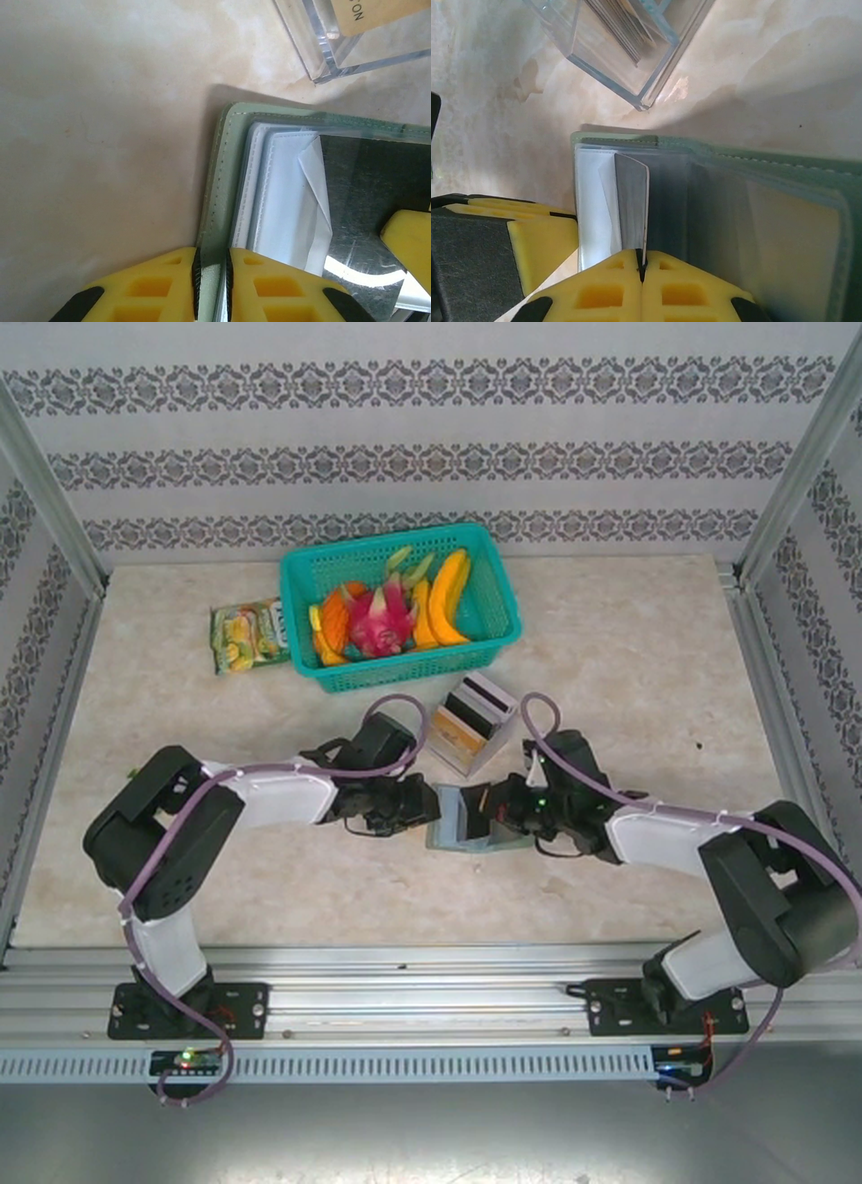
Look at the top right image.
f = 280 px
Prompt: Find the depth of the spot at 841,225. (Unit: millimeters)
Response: Somewhere near 71 millimeters.

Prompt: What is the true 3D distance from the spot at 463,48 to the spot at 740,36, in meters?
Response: Looks like 0.306 meters.

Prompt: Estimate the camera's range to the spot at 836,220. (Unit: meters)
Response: 0.071 meters from the camera.

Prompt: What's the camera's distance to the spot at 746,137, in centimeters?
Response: It's roughly 9.7 centimeters from the lens.

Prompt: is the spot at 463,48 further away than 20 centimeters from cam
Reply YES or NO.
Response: YES

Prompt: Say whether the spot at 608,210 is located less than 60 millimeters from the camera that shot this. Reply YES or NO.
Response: NO

